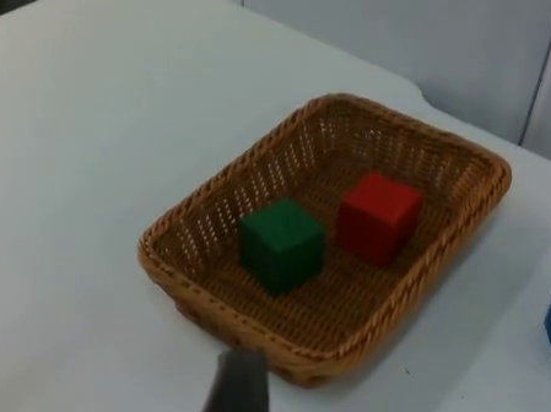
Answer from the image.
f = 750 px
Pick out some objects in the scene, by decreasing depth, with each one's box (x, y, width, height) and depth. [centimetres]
- red cube: [336, 172, 87, 94]; 59.3 cm
- brown wicker basket: [139, 94, 372, 292]; 56.7 cm
- green cube: [238, 199, 87, 97]; 56.7 cm

